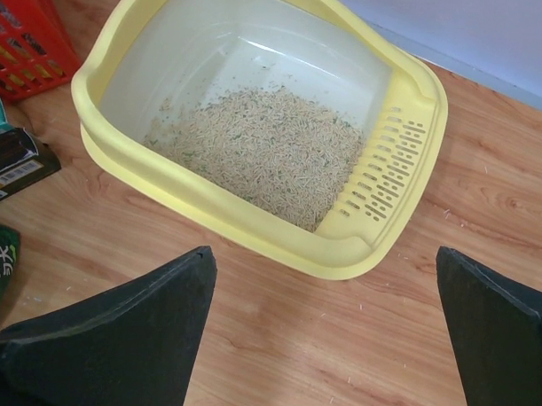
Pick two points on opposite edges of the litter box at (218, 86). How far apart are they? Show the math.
Actual span ≈ 35.2 cm
Edge pixels: (104, 27), (422, 192)
Span in pixels = √((422 - 104)² + (192 - 27)²) = 358 px
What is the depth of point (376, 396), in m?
0.45
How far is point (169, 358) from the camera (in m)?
0.11
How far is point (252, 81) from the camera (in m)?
0.51
